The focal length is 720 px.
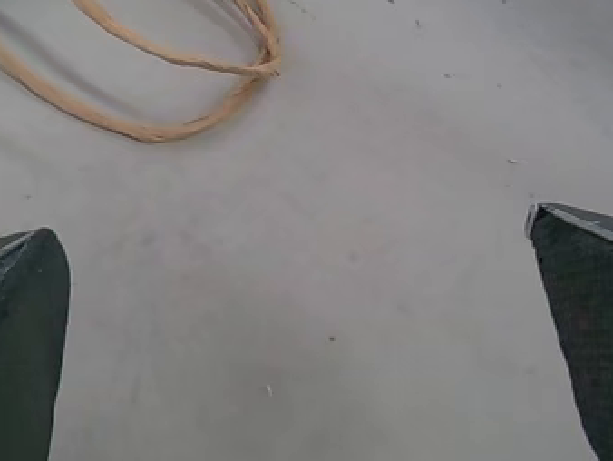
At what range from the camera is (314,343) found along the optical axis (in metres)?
0.154

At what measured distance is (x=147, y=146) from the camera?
17.5cm

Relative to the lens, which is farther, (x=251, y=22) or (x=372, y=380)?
(x=251, y=22)

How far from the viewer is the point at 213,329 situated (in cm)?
14.9

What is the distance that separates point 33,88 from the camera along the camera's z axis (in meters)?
0.173

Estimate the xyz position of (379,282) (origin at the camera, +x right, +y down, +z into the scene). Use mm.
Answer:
(16, 12, 169)

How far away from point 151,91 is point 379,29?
83 mm

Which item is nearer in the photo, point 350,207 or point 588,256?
point 588,256

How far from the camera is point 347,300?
0.164 metres

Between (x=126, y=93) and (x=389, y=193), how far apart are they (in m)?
0.073

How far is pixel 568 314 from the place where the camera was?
0.098m

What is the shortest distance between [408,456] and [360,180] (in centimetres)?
7.4

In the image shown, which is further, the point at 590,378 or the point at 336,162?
the point at 336,162

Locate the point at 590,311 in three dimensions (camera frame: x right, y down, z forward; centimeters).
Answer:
(3.4, 1.0, 9.1)

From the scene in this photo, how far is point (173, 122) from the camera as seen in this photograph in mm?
182

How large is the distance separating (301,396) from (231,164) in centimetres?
6.3

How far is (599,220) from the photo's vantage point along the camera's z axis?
93 mm

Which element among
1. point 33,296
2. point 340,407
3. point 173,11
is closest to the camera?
point 33,296

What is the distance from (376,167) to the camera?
19.4 centimetres

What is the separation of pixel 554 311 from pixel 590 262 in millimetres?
14

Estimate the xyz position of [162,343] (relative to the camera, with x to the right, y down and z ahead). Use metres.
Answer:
(-0.029, 0.023, 0.144)

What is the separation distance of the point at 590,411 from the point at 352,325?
2.81 inches

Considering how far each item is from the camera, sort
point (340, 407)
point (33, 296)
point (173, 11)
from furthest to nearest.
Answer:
point (173, 11)
point (340, 407)
point (33, 296)
